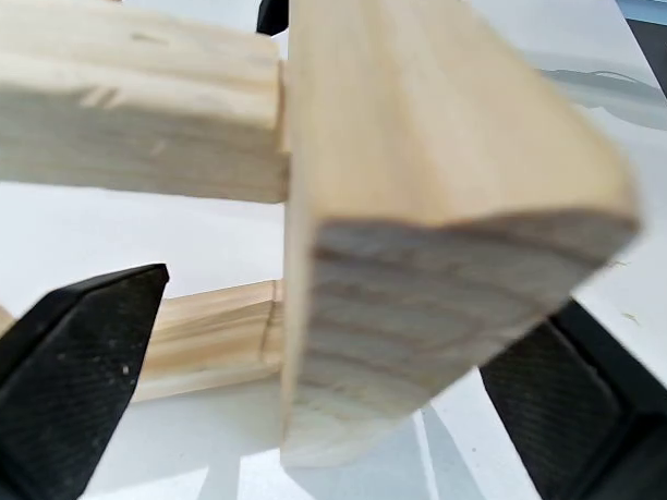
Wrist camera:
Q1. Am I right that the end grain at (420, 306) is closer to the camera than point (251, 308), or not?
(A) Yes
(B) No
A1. (A)

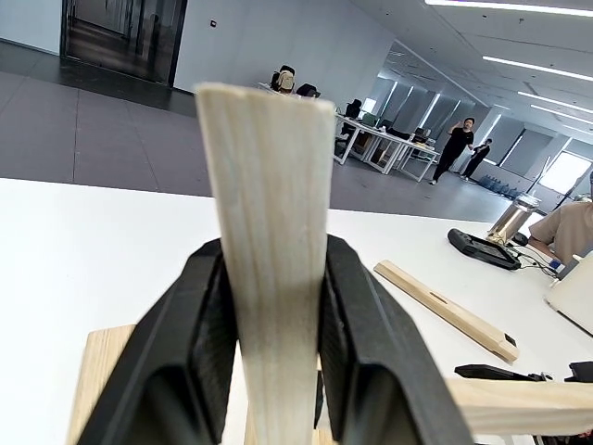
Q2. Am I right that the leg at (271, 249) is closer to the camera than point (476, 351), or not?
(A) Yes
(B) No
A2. (A)

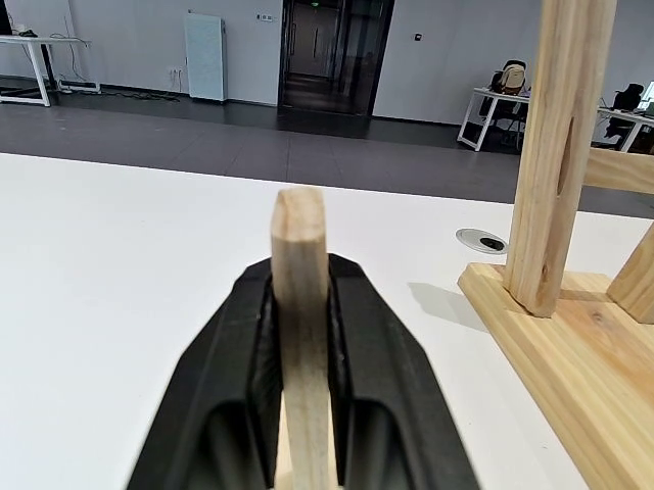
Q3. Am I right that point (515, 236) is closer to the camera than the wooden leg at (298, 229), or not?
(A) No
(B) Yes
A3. (A)

